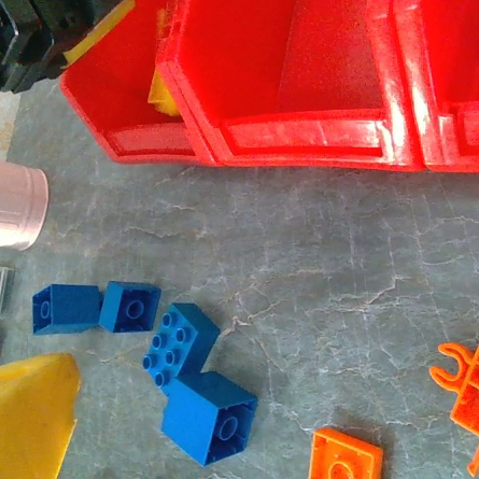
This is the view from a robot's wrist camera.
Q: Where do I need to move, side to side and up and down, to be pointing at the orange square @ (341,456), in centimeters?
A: 2.4 centimeters to the right, 11.3 centimeters down
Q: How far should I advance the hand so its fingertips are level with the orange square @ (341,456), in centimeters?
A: approx. 5.7 centimeters
